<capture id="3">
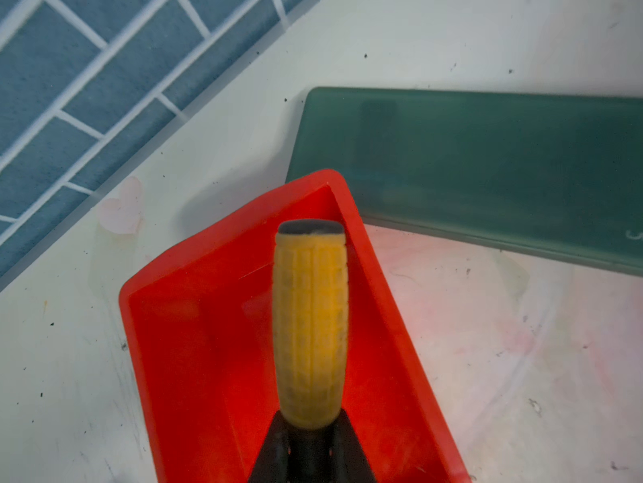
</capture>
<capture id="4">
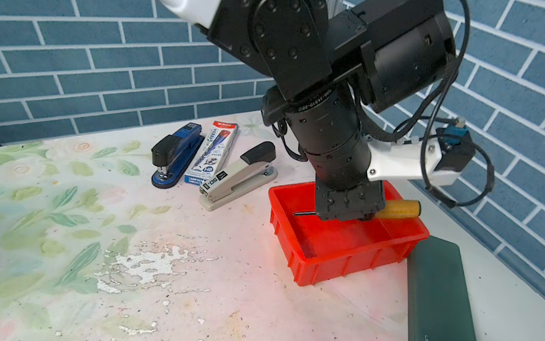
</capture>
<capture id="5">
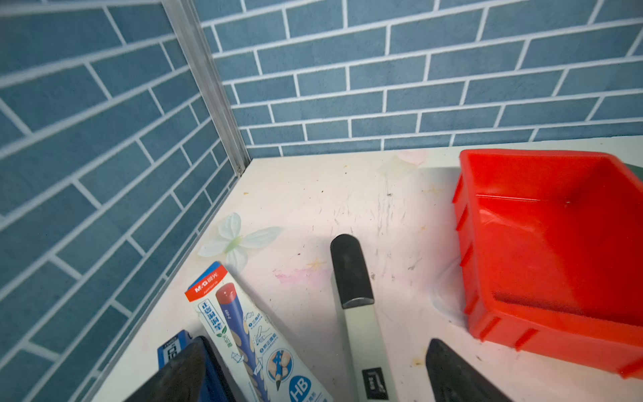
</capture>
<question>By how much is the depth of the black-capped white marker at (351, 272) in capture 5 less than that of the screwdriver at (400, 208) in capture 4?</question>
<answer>11.4 centimeters</answer>
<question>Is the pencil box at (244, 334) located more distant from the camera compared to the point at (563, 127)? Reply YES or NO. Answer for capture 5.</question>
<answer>NO</answer>
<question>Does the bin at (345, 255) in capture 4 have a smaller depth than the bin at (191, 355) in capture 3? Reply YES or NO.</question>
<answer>NO</answer>
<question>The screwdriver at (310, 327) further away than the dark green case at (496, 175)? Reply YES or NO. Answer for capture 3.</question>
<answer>NO</answer>
